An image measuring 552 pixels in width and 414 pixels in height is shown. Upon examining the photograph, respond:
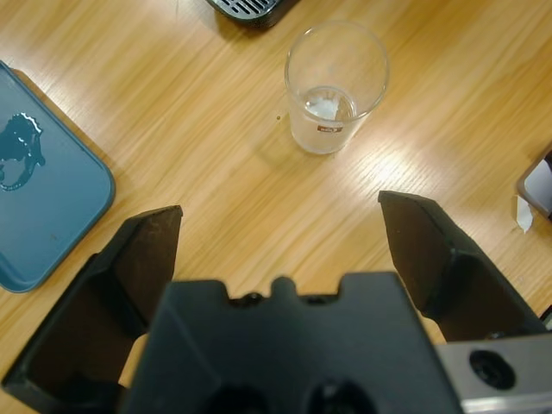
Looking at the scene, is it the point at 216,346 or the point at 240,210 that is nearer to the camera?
the point at 216,346

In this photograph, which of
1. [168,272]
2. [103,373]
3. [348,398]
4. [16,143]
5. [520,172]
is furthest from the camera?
[16,143]

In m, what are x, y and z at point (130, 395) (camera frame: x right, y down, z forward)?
(-0.024, 0.027, 0.040)

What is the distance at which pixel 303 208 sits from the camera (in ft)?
0.851

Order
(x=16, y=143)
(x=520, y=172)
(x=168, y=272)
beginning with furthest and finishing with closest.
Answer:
(x=16, y=143)
(x=520, y=172)
(x=168, y=272)

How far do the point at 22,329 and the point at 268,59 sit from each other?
0.391 metres

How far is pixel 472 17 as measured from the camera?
252 millimetres

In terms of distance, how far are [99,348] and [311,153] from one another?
0.231 metres

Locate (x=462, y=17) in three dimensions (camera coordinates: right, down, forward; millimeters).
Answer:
(185, -210, 253)

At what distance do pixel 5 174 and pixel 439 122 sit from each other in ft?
1.514

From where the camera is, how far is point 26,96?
0.270 metres

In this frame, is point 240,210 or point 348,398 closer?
point 348,398

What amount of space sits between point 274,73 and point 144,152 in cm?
15.7

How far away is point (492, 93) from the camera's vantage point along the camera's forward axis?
0.824 ft

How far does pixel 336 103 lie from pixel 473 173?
5.99 inches

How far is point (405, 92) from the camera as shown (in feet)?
0.837

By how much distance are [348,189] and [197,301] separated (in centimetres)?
22.7

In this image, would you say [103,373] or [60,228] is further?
[60,228]

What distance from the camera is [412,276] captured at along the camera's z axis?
93mm

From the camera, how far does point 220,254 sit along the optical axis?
0.863 feet

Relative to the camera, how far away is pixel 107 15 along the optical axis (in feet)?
0.882

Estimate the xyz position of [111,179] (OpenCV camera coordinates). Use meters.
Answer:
(-0.174, -0.045, 0.262)

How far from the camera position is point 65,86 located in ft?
0.886
